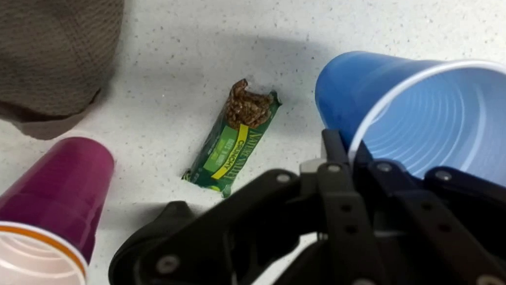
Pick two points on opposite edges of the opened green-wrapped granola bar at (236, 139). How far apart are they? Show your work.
Real size ≈ 4.3 cm
Edge pixels: (213, 126), (254, 149)
Size in pixels = √((254 - 213)² + (149 - 126)²) = 47 px
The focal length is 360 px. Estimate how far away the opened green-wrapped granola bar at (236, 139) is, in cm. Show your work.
Depth = focal length × real size / size in pixels = 360 × 4.3 / 47 = 32.9 cm
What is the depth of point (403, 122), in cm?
22.2
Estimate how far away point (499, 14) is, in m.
0.30
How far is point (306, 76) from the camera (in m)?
0.32
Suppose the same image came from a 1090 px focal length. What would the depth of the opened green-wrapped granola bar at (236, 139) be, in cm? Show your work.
Depth = focal length × real size / size in pixels = 1090 × 4.3 / 47 = 99.7 cm
